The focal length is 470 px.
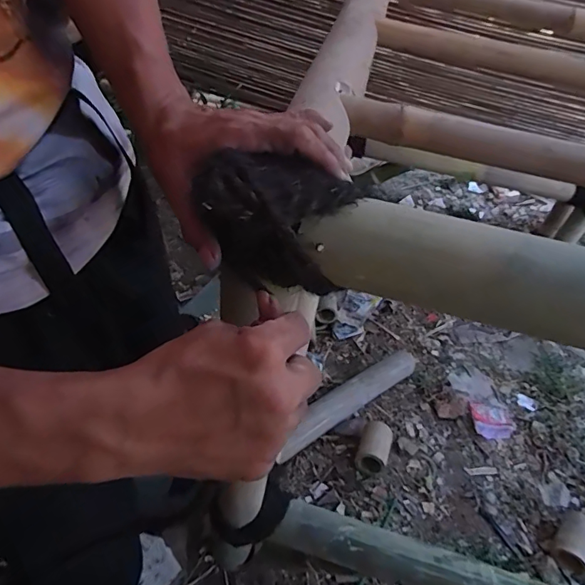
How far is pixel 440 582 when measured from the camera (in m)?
0.698

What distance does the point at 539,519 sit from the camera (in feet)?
3.502

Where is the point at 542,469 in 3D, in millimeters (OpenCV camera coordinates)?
(606, 428, 1158)

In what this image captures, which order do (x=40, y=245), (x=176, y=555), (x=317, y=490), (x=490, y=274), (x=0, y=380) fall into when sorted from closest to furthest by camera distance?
1. (x=0, y=380)
2. (x=490, y=274)
3. (x=40, y=245)
4. (x=176, y=555)
5. (x=317, y=490)

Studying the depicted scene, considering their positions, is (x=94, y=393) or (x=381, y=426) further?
(x=381, y=426)

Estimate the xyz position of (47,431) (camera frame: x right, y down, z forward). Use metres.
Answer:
(-0.113, 0.064, 0.219)

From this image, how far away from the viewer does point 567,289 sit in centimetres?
29.9

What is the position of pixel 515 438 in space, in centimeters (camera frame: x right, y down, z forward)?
(56.2, 36.6, 120.0)

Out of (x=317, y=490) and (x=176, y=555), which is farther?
(x=317, y=490)

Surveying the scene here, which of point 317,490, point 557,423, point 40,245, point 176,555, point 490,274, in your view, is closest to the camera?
point 490,274

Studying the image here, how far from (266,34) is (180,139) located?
1531 mm

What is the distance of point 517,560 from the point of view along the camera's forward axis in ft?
3.275

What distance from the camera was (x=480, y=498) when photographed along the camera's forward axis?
1.084 m

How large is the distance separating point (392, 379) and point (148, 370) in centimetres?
103.2

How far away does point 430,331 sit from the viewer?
55.30 inches

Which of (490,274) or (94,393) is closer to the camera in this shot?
(94,393)

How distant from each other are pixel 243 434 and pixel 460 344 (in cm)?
125.0

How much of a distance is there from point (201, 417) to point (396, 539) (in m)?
0.622

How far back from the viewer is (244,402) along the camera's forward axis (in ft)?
0.797

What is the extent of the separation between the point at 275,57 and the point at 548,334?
5.373ft

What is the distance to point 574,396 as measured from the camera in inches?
50.30

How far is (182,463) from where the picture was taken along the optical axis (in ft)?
0.805

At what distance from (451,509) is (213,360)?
3.297 ft
